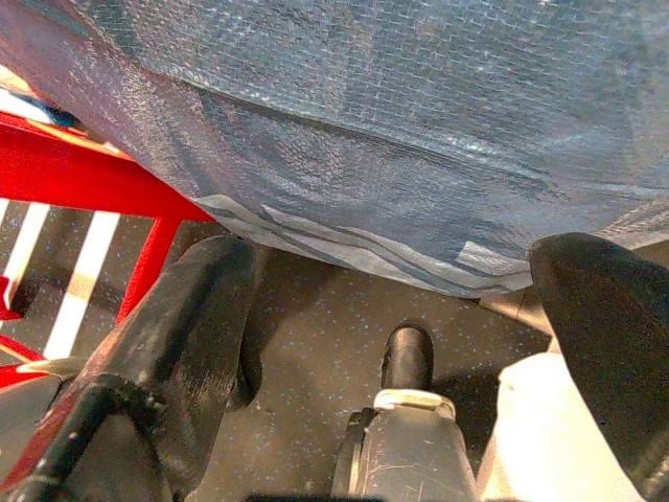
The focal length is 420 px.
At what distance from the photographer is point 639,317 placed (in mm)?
65

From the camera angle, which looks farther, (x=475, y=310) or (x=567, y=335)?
(x=475, y=310)

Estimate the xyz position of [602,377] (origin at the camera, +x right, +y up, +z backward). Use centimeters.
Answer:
(4.9, -2.4, -7.7)

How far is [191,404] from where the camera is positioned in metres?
0.06

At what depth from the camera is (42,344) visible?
2.564 feet

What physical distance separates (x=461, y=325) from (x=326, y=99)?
0.54 m

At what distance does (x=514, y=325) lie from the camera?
0.61 metres

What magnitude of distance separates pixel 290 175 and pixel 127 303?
46.1cm

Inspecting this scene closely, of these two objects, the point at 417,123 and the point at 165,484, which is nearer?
the point at 165,484

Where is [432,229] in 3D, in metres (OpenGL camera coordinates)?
(0.052, 0.009, -0.228)

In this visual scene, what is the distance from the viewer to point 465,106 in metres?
0.13

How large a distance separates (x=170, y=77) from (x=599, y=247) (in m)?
0.17

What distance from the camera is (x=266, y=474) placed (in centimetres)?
67.3

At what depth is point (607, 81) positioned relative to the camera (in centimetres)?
10.8

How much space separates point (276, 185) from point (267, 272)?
44.7 centimetres

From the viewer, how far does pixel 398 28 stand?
0.373ft

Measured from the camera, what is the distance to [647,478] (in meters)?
0.07

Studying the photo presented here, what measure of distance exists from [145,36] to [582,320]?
0.549ft

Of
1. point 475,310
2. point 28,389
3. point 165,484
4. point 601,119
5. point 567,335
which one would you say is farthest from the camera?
point 475,310

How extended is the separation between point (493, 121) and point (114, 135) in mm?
287

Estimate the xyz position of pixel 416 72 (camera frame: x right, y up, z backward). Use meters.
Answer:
(0.024, 0.051, -0.125)

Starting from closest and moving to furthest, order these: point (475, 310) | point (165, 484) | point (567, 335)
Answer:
point (165, 484)
point (567, 335)
point (475, 310)

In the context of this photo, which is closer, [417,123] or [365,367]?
[417,123]
